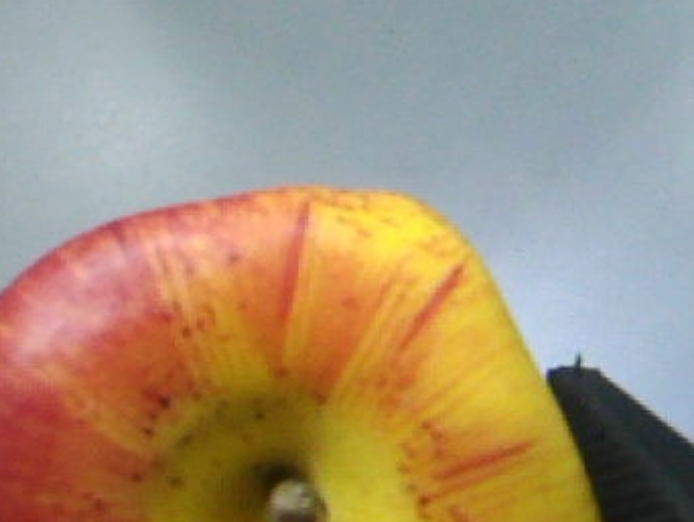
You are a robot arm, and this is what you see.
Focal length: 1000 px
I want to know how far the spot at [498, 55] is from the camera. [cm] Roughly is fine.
The depth is 132 cm.
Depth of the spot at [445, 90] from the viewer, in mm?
I'd say 1309 mm.
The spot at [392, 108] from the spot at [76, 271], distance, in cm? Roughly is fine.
It's about 123 cm.
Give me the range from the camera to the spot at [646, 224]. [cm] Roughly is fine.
That's 119 cm.
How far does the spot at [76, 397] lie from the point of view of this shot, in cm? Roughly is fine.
Approximately 9 cm.
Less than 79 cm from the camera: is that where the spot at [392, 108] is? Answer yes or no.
no
